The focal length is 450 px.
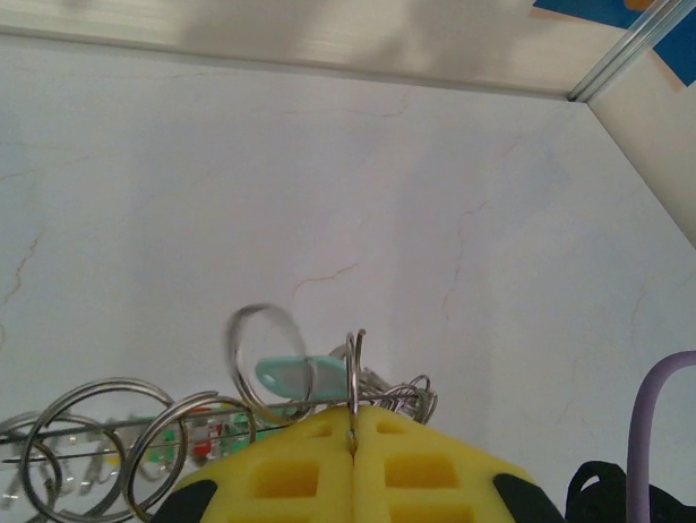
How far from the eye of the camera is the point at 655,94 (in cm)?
78.4

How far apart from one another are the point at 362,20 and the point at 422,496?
62.7cm

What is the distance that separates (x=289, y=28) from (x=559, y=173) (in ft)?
1.478

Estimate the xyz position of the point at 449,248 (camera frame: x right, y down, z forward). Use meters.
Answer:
(0.116, -0.015, 0.510)

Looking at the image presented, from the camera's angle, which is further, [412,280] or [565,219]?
[565,219]

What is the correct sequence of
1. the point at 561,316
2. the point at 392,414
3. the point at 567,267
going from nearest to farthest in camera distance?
the point at 392,414 < the point at 561,316 < the point at 567,267

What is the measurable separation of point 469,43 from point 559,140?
223 millimetres

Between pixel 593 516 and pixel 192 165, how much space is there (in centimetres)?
40.9

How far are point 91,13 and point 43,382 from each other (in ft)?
1.261

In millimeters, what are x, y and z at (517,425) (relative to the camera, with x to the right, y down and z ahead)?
(162, 156, 421)

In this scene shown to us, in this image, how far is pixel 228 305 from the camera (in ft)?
1.224

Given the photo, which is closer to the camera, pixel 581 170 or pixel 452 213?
pixel 452 213

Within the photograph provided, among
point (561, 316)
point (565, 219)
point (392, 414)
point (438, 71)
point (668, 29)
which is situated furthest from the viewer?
point (668, 29)

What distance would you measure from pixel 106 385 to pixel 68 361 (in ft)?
0.103

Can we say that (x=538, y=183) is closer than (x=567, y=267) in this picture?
No

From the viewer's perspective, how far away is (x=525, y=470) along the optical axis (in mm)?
399

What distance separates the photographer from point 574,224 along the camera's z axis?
63.2 centimetres

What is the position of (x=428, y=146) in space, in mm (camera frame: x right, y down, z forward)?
(107, -153, 592)

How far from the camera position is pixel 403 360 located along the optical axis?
1.345ft

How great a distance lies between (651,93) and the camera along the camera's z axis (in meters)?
0.790

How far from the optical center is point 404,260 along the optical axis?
474 millimetres

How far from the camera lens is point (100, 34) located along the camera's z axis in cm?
48.2

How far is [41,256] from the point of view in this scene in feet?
1.104
